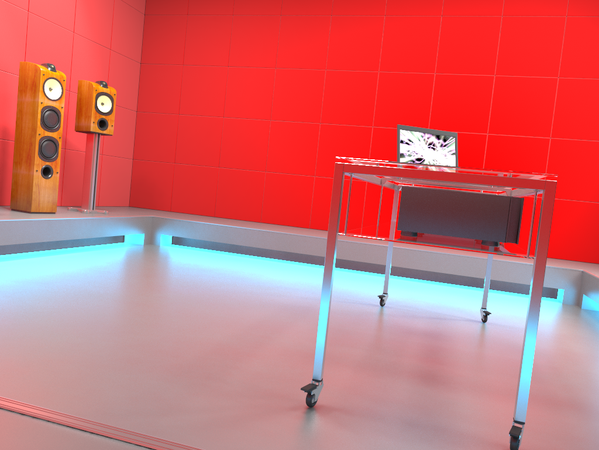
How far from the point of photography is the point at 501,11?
174 inches

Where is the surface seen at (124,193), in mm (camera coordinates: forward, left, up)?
(5409, 1827, 332)

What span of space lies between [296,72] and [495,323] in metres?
3.14

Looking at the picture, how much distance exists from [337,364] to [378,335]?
0.50m

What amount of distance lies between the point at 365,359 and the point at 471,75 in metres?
3.39

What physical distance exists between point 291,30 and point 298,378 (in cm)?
405

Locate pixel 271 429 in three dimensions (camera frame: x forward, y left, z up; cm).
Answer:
(127, 7, -50)

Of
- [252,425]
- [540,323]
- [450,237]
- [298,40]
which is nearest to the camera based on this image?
[252,425]

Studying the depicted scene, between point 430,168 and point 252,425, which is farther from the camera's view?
point 430,168

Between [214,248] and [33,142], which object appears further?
[214,248]

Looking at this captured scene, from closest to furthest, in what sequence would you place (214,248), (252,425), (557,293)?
(252,425) < (557,293) < (214,248)

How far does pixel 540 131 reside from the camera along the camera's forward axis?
4363 millimetres

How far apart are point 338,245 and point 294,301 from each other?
1339 mm

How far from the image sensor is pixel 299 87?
16.2 feet

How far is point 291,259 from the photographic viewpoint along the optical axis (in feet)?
14.4

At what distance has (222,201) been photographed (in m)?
5.21

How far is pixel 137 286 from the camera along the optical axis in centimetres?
277

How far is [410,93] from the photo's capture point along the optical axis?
4.65 metres

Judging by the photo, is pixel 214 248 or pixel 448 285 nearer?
pixel 448 285

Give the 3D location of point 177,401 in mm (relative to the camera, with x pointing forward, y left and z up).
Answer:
(1380, 324, -469)

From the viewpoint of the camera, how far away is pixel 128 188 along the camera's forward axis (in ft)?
17.9

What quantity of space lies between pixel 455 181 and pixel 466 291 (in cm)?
262

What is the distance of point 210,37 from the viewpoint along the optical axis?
5189 millimetres
